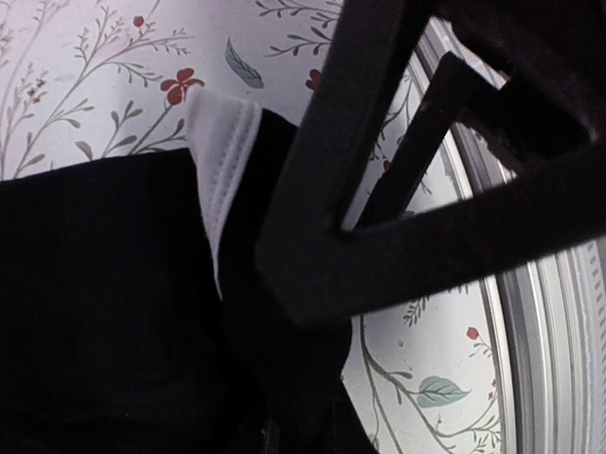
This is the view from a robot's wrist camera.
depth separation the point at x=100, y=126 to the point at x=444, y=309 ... 3 cm.
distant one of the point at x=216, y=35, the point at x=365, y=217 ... The point at x=216, y=35.
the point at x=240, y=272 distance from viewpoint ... 9 cm.
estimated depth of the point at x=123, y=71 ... 11 cm.
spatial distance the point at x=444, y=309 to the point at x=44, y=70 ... 21 cm.
